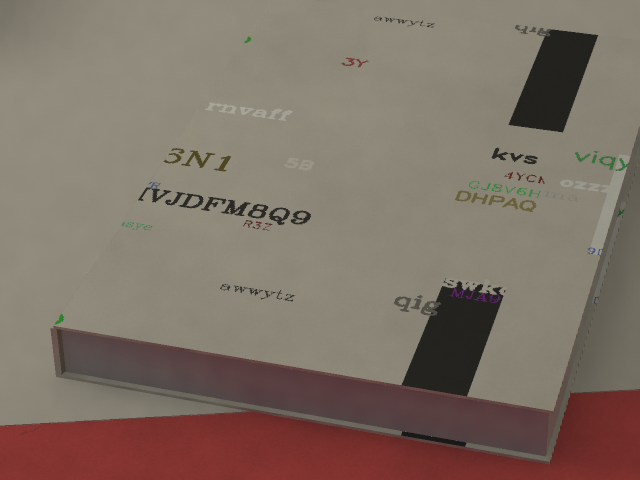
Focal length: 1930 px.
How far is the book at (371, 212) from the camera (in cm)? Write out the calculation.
Actual size ≈ 15.3 cm
Opposite edges: (154, 174), (610, 255)
Size in pixels = √((610 − 154)² + (255 − 174)²) = 463 px
Depth = focal length × actual size ÷ size in pixels = 1930 × 15.3 ÷ 463 = 63.8 cm
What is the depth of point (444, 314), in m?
0.576
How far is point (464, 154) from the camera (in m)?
0.651
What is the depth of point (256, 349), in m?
0.563
